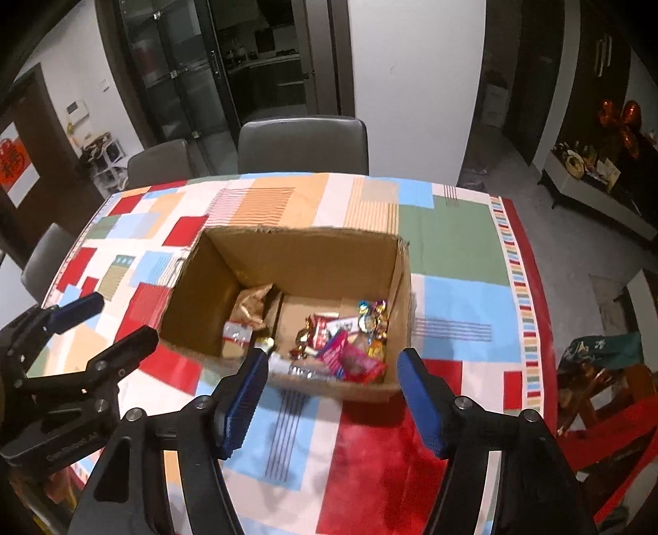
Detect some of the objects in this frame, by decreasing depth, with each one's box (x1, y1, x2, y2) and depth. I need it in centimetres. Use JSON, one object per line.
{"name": "black leather chair", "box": [126, 140, 195, 189], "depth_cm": 65.2}
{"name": "black leather chair", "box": [238, 115, 369, 175], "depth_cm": 57.6}
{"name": "wrapped candy", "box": [290, 316, 313, 360], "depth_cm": 33.7}
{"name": "wrapped candy", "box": [327, 316, 359, 336], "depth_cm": 33.6}
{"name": "wrapped candy", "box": [358, 313, 377, 335], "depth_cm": 33.5}
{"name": "wrapped candy", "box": [308, 314, 335, 350], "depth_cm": 33.0}
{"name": "wrapped candy", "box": [367, 339, 385, 362], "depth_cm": 31.5}
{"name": "brown cardboard box", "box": [160, 227, 411, 402], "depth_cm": 31.2}
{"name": "wrapped candy", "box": [340, 344, 387, 384], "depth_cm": 28.7}
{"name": "patchwork tablecloth", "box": [32, 174, 556, 535], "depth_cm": 26.0}

